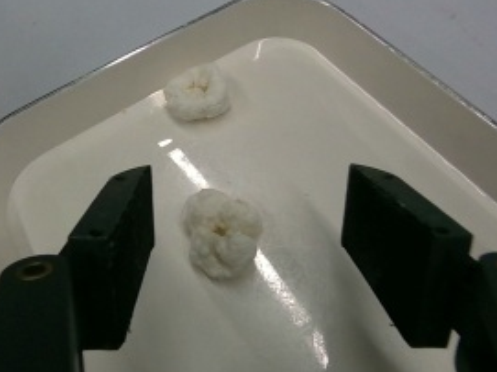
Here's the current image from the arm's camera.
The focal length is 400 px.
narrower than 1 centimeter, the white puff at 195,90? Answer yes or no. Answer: No
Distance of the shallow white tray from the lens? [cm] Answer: 14.8
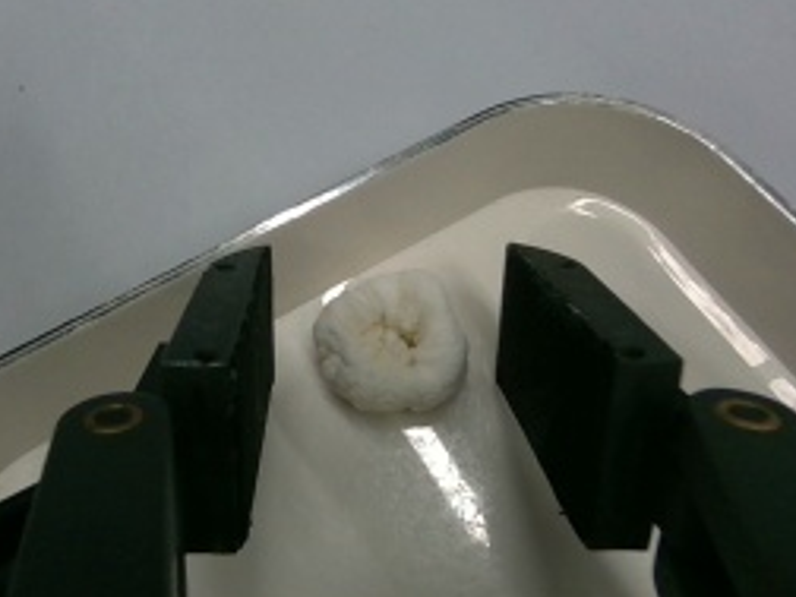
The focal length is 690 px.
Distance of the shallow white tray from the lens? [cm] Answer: 10.2
